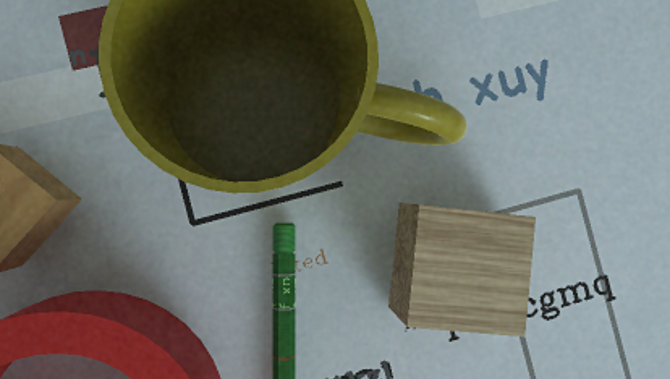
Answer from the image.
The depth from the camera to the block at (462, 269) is 0.249 meters.
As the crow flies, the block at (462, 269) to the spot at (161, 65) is 0.130 meters.
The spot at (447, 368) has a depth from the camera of 0.292 meters.
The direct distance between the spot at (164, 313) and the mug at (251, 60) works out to 0.103 meters.
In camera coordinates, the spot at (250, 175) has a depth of 0.282 meters.
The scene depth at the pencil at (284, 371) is 0.279 meters.
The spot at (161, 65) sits 0.259 meters from the camera.
